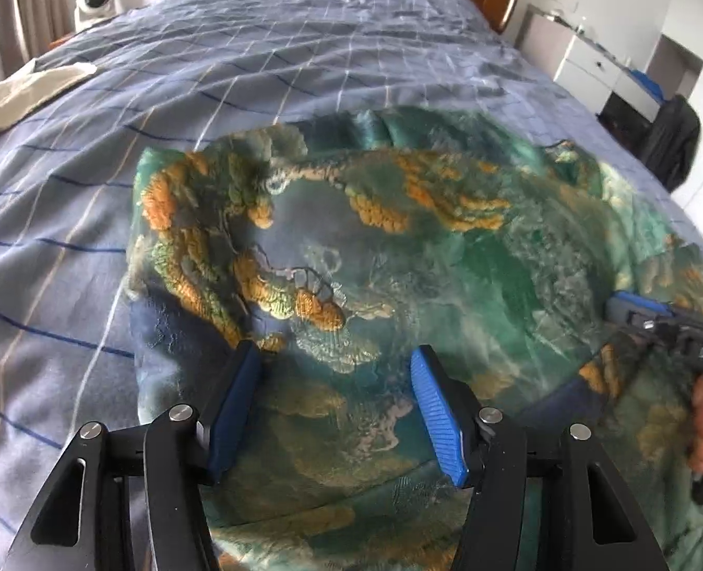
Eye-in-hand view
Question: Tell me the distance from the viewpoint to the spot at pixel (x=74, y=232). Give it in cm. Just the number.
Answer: 12.9

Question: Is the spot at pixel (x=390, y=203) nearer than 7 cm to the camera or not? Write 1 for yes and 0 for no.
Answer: 0

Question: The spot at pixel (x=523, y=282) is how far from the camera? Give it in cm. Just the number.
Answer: 13.9

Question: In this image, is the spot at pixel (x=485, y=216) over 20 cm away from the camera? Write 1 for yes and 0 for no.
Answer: 0

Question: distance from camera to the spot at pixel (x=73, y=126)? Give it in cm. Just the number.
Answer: 16.7

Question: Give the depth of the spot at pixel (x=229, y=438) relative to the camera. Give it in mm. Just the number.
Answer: 77

